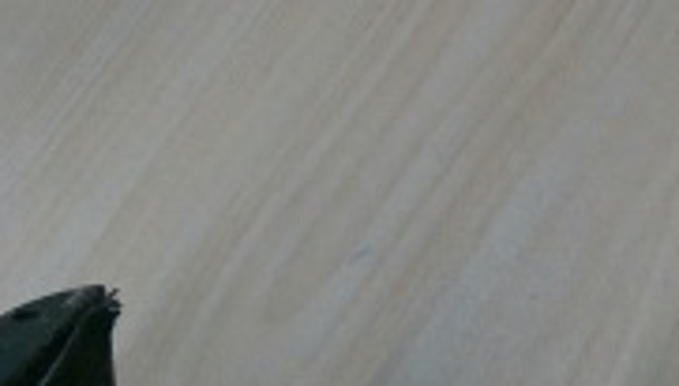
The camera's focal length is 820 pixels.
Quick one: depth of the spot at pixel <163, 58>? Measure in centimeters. Maybe 17.6 cm.
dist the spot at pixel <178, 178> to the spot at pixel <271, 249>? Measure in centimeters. My estimate is 2.7 cm.
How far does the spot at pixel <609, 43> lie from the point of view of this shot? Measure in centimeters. I'd estimate 14.2 cm.
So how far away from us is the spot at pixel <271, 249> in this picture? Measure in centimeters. Around 14.4 cm.
